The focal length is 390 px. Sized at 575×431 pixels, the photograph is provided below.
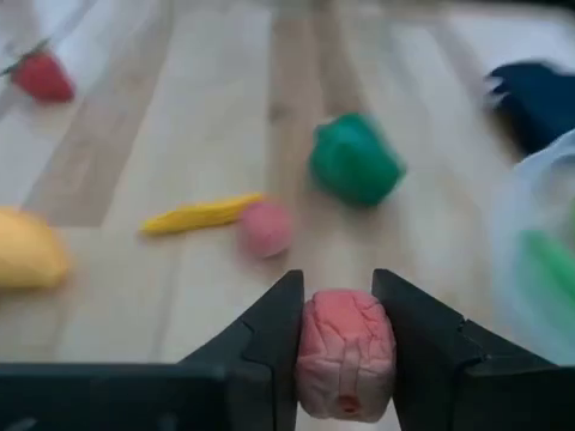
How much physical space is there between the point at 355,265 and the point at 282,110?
14.6 cm

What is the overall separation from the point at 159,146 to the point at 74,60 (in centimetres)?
13.7

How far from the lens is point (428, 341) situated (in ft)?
0.224

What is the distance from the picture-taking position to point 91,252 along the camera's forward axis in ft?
0.657

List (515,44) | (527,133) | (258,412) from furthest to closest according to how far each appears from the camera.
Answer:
(515,44) > (527,133) > (258,412)

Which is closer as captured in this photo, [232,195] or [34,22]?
[232,195]

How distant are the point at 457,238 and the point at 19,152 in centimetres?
27.0

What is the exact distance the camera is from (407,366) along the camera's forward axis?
0.257 feet

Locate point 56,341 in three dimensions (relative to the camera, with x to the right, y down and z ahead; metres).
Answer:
(-0.098, 0.054, 0.168)

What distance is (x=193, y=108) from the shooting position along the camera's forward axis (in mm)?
291

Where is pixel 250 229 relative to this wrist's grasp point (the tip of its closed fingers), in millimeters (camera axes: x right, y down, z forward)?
(-33, -12, 84)

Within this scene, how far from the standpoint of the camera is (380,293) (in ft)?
0.313

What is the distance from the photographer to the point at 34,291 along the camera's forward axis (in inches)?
7.21

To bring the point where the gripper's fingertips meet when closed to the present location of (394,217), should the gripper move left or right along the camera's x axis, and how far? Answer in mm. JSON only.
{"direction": "right", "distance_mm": 50}

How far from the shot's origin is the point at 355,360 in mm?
82

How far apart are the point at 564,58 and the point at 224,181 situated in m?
0.406

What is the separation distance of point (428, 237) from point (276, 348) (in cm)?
18.0

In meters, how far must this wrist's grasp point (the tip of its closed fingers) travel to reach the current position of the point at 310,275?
0.092

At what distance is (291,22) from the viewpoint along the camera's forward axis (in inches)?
16.05

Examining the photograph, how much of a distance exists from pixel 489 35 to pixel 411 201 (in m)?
0.311

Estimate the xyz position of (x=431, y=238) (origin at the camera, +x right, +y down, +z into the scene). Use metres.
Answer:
(0.084, 0.014, 0.222)

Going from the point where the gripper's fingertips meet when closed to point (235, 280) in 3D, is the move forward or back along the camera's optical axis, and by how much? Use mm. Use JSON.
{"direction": "forward", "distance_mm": 86}

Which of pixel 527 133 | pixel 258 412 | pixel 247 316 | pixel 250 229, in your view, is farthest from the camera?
pixel 527 133

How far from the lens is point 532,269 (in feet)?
0.567

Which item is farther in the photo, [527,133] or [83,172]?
[527,133]

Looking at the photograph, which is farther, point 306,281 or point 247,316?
point 306,281

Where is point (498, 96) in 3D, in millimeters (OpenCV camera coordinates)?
(187, -105, 336)
